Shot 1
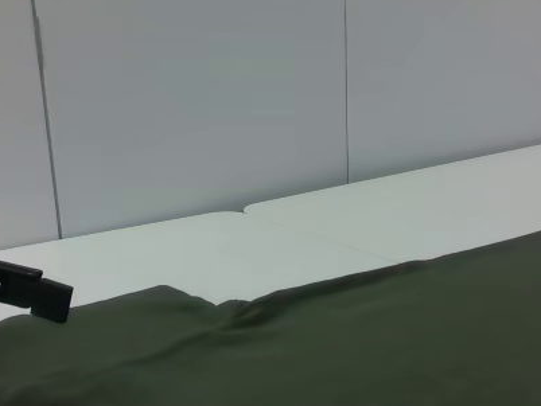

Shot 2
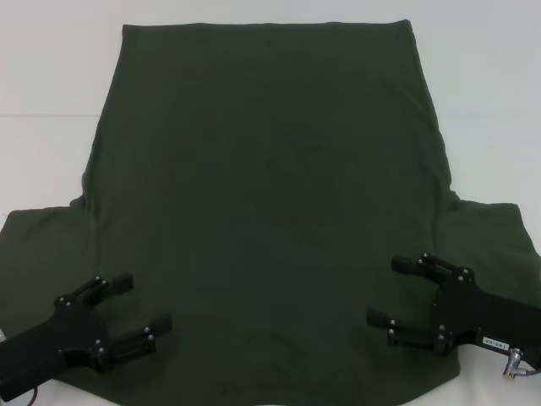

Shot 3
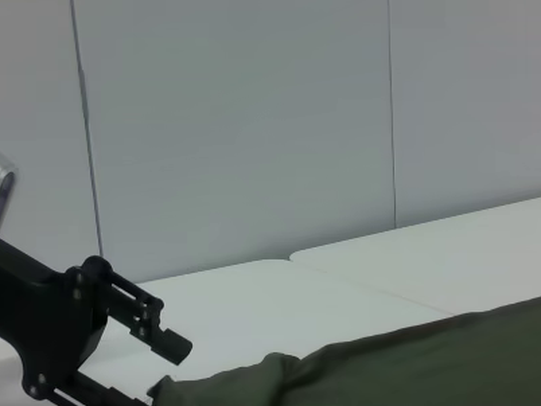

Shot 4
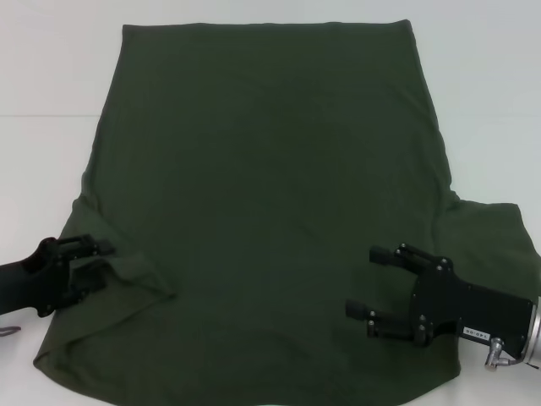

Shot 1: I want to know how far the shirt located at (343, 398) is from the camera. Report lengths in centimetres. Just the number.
45.8
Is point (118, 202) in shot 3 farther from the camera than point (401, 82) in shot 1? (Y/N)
N
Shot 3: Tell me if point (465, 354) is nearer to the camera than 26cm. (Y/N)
N
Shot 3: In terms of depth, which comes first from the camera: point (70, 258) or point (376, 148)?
point (70, 258)
